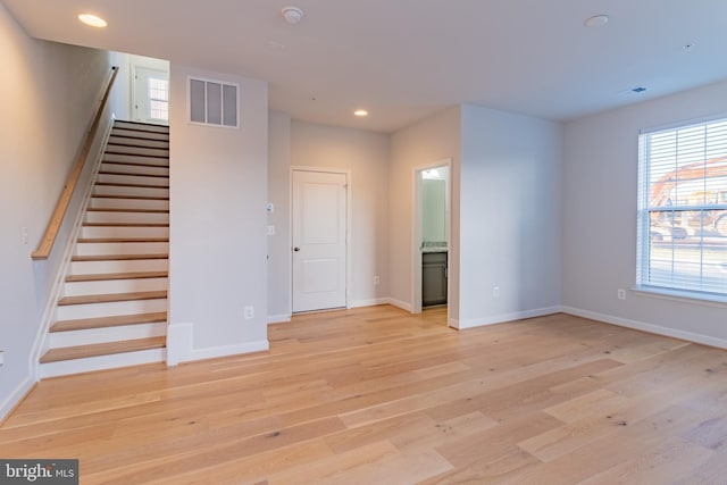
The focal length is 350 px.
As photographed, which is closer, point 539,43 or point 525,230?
point 539,43

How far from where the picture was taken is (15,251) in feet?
8.00

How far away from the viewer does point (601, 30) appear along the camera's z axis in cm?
257

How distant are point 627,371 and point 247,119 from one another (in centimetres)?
408

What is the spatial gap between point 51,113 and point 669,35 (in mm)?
5098

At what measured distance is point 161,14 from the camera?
2.38 m

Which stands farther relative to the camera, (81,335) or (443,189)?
(443,189)

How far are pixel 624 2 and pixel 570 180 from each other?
3057 millimetres

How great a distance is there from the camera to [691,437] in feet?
6.75

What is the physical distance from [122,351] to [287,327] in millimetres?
1731

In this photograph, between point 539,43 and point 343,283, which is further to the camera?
point 343,283

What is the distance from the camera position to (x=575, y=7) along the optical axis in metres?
2.29

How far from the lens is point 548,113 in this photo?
4574 mm

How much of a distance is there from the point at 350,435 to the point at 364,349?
4.91 ft

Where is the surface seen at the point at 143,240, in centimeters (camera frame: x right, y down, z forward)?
(-245, -3, 393)

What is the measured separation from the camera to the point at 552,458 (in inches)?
74.1

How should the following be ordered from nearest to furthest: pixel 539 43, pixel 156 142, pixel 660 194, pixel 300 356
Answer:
1. pixel 539 43
2. pixel 300 356
3. pixel 660 194
4. pixel 156 142

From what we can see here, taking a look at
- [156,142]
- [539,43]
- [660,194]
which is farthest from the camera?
[156,142]

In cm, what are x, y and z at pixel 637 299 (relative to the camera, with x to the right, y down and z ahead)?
(330, 68, 424)

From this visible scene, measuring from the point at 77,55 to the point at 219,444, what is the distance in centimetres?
430

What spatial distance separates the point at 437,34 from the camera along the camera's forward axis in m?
2.63

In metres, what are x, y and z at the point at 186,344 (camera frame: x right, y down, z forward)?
(-1.60, 0.92, 3.19)

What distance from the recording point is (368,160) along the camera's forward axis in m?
5.39
